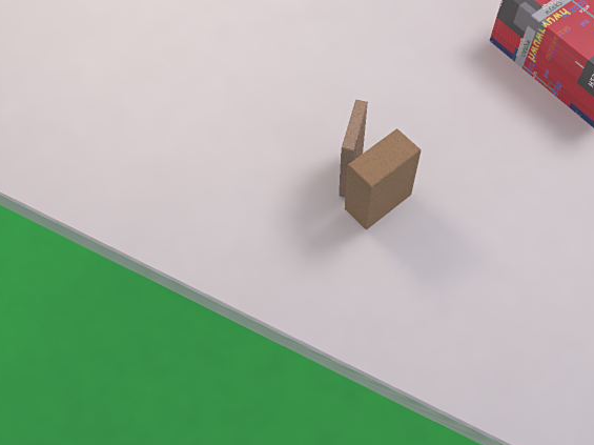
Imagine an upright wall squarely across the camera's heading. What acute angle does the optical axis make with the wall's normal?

approx. 60°

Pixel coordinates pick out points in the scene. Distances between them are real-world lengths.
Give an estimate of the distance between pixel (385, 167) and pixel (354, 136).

approx. 4 cm

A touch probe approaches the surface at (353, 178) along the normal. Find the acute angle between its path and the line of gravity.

approx. 89°

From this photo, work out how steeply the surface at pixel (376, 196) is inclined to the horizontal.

approx. 90°

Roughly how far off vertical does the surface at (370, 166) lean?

approx. 90°

